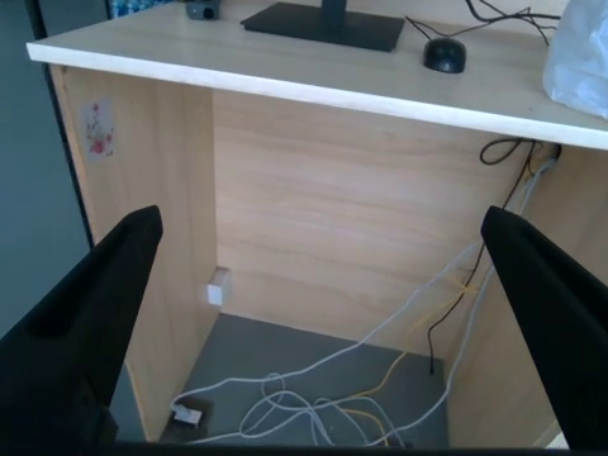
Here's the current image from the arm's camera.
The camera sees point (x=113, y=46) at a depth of 18 in.
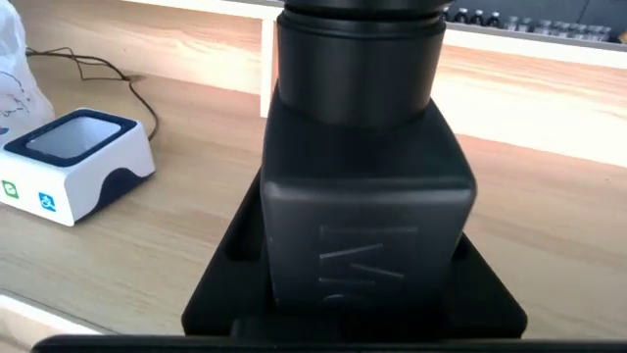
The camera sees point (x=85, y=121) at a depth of 14 in.
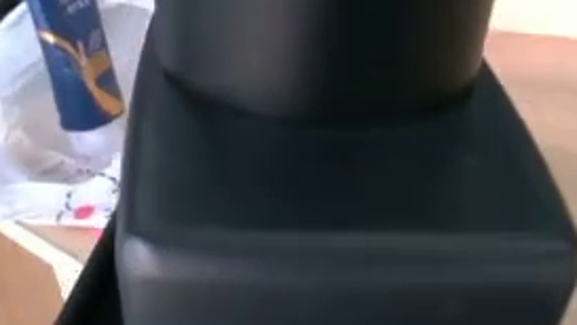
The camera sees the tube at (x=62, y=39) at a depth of 21 in.
